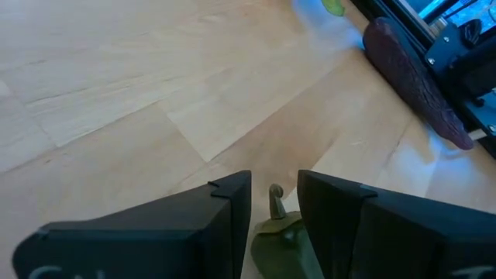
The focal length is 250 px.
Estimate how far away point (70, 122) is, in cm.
12.4
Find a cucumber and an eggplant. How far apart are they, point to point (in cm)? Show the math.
Cucumber: at (280, 237), depth ≈ 12.2 cm
Eggplant: at (415, 77), depth ≈ 26.5 cm
Difference across the image ≈ 19.8 cm
Depth difference = 26.5 - 12.2 = 14.3 cm
Distance = sqrt(difference across the image^2 + depth difference^2) = sqrt(19.8^2 + 14.3^2) = 24.4 cm
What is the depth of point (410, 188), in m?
0.227
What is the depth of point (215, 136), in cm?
15.9
